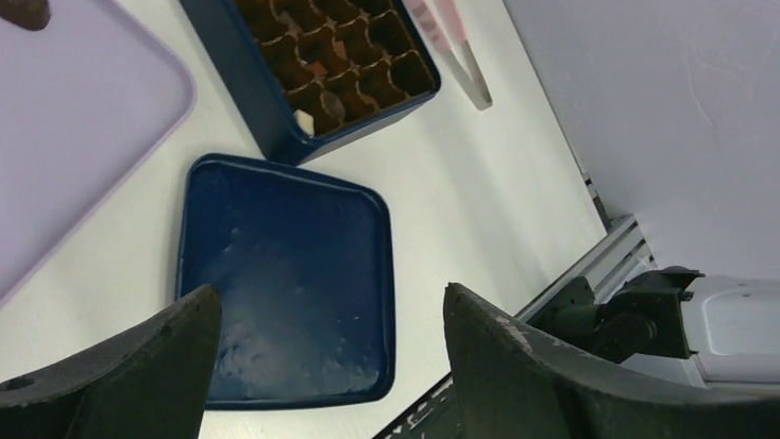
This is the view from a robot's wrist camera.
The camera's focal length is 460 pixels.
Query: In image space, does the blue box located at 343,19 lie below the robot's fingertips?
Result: No.
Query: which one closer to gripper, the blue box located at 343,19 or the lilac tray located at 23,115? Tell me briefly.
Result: closer: the lilac tray
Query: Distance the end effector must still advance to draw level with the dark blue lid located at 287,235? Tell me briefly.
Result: It's 16 cm.
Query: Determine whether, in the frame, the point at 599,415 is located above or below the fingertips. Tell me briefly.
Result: The point at 599,415 appears below the fingertips in the frame.
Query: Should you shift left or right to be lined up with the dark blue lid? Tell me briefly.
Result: Left, that's it.
